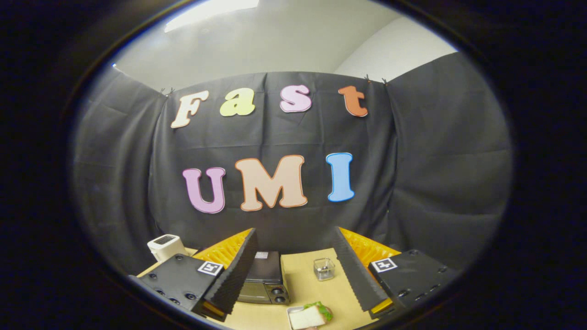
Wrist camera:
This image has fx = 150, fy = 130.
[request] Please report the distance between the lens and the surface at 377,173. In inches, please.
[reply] roughly 33.3 in
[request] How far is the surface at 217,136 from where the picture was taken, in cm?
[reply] roughly 77.7 cm
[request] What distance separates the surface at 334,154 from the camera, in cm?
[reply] roughly 83.5 cm
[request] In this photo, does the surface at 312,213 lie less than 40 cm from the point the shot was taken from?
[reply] no
